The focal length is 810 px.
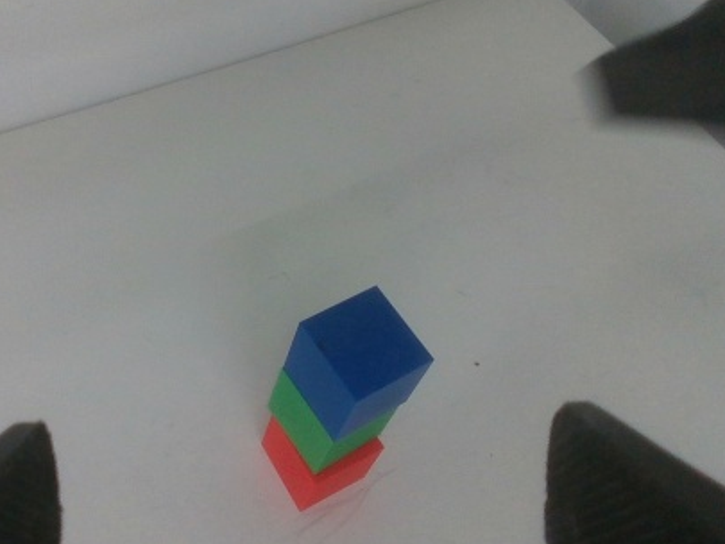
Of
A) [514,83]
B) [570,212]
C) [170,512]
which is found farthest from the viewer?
[514,83]

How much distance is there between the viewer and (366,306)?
1.365 ft

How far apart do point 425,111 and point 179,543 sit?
446mm

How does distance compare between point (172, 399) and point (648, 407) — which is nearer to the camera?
point (172, 399)

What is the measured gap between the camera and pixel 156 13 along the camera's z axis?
23.80 inches

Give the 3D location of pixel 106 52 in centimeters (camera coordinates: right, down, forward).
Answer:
(-19.5, -16.7, 60.5)

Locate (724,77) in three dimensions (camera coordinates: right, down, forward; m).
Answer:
(0.100, -0.054, 0.235)

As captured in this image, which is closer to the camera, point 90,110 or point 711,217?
point 90,110

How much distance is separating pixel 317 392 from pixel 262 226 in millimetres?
254

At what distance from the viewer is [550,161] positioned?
74.3cm

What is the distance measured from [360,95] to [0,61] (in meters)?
0.32

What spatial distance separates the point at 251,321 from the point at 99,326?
0.11 m

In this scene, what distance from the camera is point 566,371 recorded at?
0.61 meters

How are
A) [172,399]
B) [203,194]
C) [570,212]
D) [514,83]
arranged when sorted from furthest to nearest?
1. [514,83]
2. [570,212]
3. [203,194]
4. [172,399]

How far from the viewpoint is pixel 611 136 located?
777mm

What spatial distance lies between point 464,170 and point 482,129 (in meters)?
0.06

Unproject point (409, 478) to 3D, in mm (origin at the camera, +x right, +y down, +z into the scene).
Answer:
(30, 136, 537)

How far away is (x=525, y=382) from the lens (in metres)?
0.60

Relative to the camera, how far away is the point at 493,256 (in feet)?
2.18

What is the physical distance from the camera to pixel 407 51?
2.629 ft

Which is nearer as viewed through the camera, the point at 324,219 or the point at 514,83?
the point at 324,219

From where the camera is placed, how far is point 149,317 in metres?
0.57

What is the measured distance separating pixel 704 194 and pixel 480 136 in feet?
0.66
